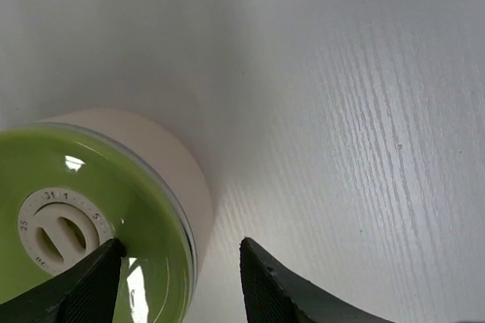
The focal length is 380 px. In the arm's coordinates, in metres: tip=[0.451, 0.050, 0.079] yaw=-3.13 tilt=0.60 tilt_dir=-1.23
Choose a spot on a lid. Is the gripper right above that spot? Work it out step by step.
Lid: at (4, 189)
Where the gripper would land: (178, 243)
Error right in the image: about -0.070 m
Error up in the image: about 0.019 m
Image right, in the arm's axes = (cos(yaw), sin(yaw)) = (cos(-3.13), sin(-3.13)) = (-1.000, -0.012)
Image up, in the arm's axes = (-sin(yaw), cos(yaw)) = (0.012, -1.000)
Move = error right * image right + error up * image up = -0.070 * (-1.000, -0.012) + 0.019 * (0.012, -1.000) = (0.070, -0.018) m
New position = tip + move = (0.451, 0.050) + (0.070, -0.018) = (0.521, 0.032) m
Distance to move = sqrt(0.070^2 + (-0.018)^2) = 0.072 m
Lined up (within 0.02 m)? 0.072 >= 0.02, so no
